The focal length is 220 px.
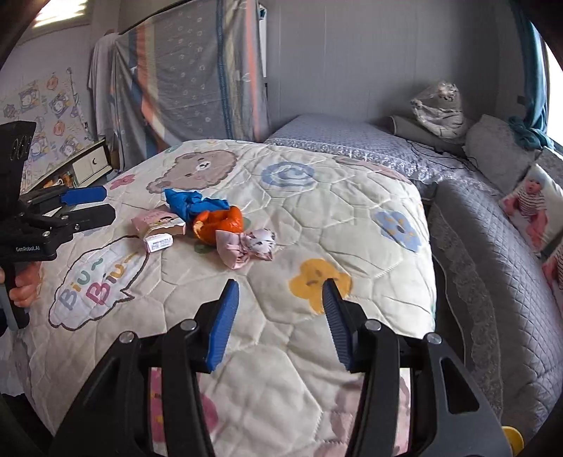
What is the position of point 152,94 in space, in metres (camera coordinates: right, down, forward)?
(-1.138, -1.178, 1.375)

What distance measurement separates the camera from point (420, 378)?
5.2 centimetres

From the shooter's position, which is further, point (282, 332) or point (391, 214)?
point (391, 214)

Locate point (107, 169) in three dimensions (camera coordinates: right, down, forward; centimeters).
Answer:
(-211.1, -71.9, 191.0)

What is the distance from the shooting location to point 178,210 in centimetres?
28.3

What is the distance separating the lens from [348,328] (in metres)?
0.076

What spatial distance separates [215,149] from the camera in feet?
1.793

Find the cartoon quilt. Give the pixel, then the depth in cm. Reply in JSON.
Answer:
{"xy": [317, 197], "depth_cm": 34.3}

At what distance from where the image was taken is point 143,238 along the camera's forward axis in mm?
247

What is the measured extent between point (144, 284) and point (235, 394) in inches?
6.46

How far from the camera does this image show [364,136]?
4.089 ft

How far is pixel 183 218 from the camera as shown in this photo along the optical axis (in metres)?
0.285

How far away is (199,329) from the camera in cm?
7.4

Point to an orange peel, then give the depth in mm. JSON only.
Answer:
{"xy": [218, 223], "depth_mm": 256}

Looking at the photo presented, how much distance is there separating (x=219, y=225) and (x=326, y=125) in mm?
1370

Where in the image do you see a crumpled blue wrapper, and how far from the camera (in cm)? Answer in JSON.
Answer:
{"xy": [190, 206], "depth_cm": 28.7}

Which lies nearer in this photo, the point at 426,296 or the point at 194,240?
the point at 426,296

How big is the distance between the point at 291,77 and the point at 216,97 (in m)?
0.711

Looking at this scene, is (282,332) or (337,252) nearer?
(282,332)

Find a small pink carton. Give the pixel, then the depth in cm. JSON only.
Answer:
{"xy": [160, 227], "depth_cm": 24.8}

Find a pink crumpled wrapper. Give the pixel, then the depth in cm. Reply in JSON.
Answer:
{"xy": [246, 246], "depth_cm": 23.2}

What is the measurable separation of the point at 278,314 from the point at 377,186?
298 millimetres
